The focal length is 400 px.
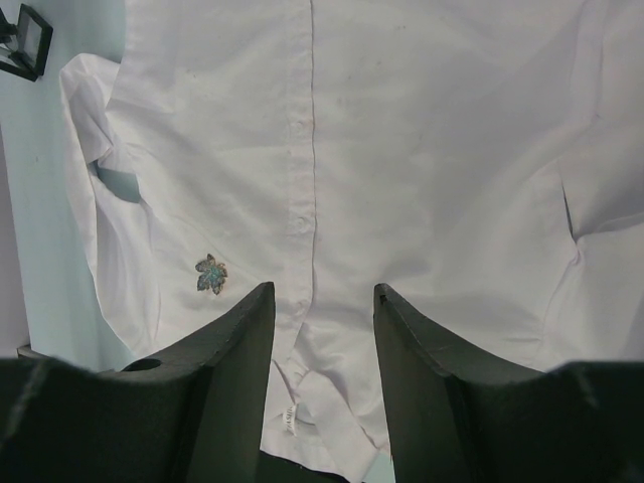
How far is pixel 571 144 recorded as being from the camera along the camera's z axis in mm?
220

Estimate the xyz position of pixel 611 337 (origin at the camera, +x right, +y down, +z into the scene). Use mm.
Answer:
(172, 56, 234)

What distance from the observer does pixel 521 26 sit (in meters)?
0.240

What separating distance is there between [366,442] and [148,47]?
17.64 inches

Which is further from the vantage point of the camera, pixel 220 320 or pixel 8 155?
pixel 8 155

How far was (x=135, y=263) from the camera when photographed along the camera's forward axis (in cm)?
47.6

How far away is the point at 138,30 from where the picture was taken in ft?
1.388

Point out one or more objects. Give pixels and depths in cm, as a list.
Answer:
- button placket (302,242): 35.3 cm
- shirt (423,150): 28.4 cm

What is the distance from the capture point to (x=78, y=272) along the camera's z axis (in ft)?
1.859

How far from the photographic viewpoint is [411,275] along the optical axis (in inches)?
11.74

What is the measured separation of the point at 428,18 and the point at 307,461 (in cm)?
39.9

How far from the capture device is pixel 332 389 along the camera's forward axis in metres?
0.345

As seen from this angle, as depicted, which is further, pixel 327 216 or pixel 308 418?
pixel 308 418

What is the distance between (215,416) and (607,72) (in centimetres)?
25.4

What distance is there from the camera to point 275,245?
14.52 inches

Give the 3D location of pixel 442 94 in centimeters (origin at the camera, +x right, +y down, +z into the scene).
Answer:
(8.1, -10.5, 27.3)

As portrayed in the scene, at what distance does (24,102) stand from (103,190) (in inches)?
10.63

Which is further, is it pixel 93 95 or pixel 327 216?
pixel 93 95
